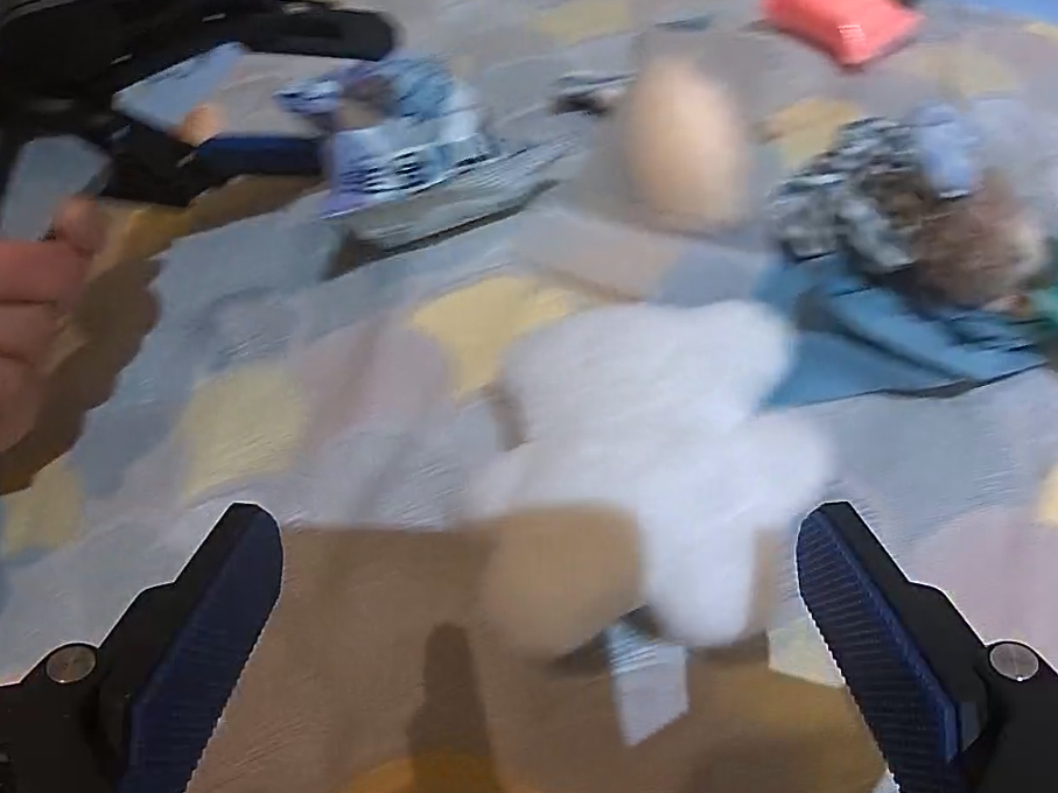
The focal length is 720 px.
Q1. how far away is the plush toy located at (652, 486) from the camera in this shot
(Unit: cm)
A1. 14.8 cm

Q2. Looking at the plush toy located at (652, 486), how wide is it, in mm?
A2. 90 mm

